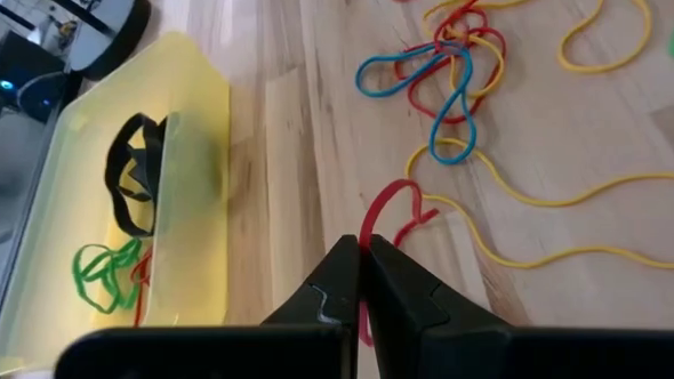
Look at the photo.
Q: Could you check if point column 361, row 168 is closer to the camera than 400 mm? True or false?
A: True
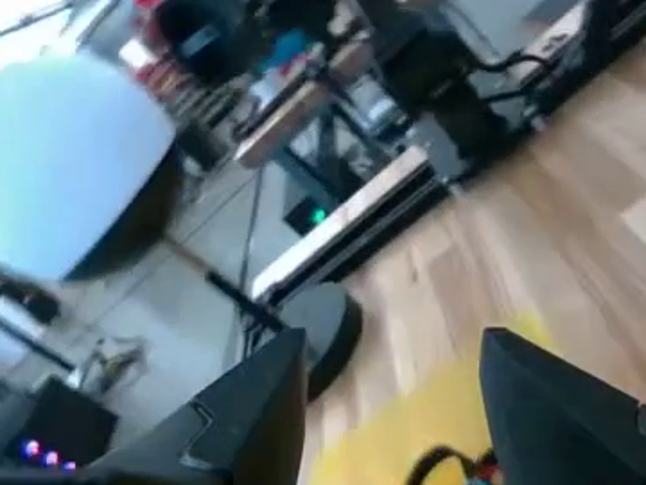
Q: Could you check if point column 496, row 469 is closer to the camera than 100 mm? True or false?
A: False
